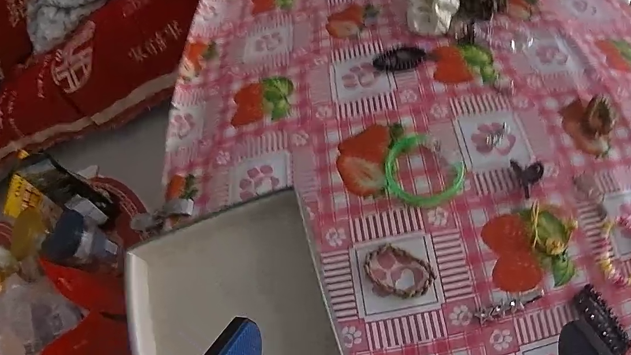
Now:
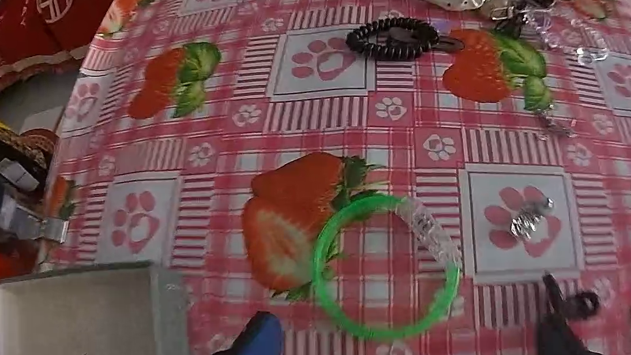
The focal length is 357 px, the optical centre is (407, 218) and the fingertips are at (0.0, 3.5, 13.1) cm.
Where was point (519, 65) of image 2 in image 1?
[476, 60]
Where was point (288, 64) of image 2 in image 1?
[340, 82]
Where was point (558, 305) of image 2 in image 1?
[520, 173]
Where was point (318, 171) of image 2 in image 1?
[376, 133]
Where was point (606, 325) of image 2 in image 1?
[557, 187]
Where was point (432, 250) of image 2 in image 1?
[446, 160]
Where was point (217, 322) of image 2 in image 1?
[330, 222]
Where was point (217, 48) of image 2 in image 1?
[287, 79]
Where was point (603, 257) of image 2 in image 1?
[546, 151]
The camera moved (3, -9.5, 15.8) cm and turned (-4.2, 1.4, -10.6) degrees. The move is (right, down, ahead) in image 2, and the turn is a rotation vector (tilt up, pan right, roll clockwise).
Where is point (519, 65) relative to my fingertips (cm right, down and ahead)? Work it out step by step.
Match in image 1: (476, 60)
Lens distortion: too large to triangulate
Depth ~ 24.3 cm
Right of the camera ~ 8.5 cm
Down from the camera ~ -11.6 cm
From the fingertips = (right, down, depth) - fingertips = (8.5, -11.6, 24.3) - (0.0, 3.5, 13.1) = (8.5, -15.1, 11.2) cm
Between the fingers? no
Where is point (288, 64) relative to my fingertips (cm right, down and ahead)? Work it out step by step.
Match in image 1: (340, 82)
Lens distortion: too large to triangulate
Depth ~ 23.3 cm
Right of the camera ~ -8.7 cm
Down from the camera ~ -11.3 cm
From the fingertips = (right, down, depth) - fingertips = (-8.7, -11.3, 23.3) - (0.0, 3.5, 13.1) = (-8.7, -14.8, 10.2) cm
Between the fingers? no
